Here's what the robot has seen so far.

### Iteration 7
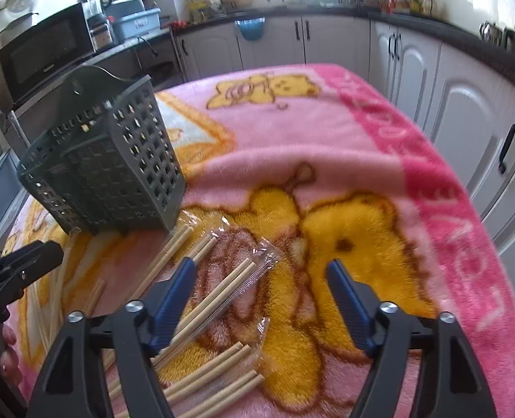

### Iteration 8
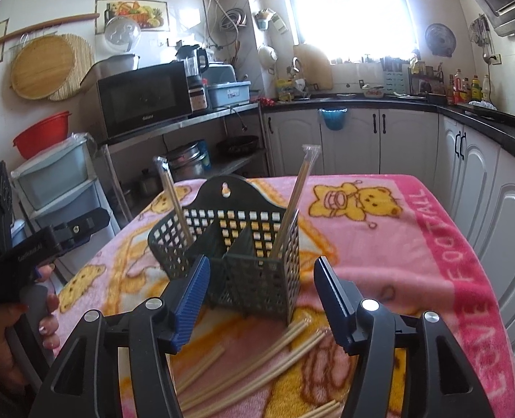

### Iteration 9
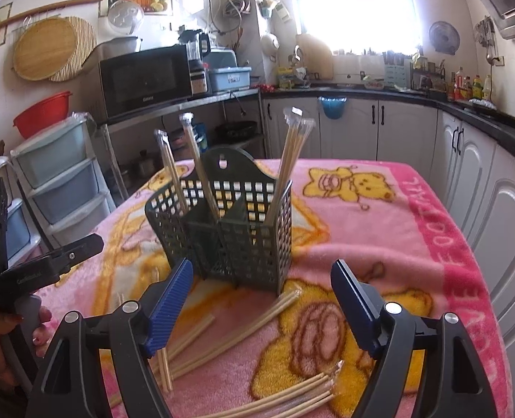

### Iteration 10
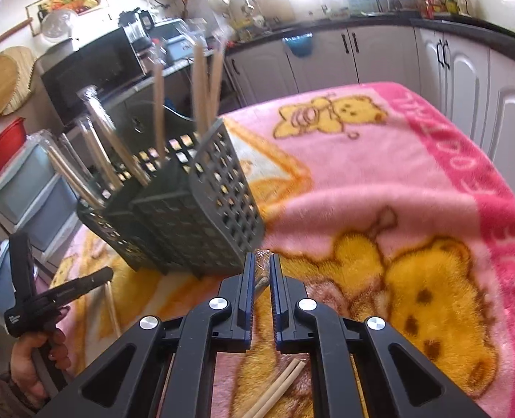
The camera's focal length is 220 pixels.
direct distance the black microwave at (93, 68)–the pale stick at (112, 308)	85.8cm.
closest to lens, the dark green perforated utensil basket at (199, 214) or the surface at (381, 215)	The dark green perforated utensil basket at (199, 214).
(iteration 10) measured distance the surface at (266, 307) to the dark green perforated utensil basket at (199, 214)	9.4cm.
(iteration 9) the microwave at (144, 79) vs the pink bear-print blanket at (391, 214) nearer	The pink bear-print blanket.
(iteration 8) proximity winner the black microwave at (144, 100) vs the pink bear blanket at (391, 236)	The pink bear blanket.
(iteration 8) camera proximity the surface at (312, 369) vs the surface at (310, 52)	The surface at (312, 369).
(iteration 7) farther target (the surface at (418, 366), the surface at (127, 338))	The surface at (418, 366).
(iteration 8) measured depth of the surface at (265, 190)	60.2cm.
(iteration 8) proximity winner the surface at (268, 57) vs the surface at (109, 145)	The surface at (109, 145).
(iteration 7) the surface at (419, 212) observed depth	16.2cm.
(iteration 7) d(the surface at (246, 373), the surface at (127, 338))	8.8cm.
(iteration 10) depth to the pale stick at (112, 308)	21.8cm.
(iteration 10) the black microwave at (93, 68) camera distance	54.4cm.
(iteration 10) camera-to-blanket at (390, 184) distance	19.8cm.
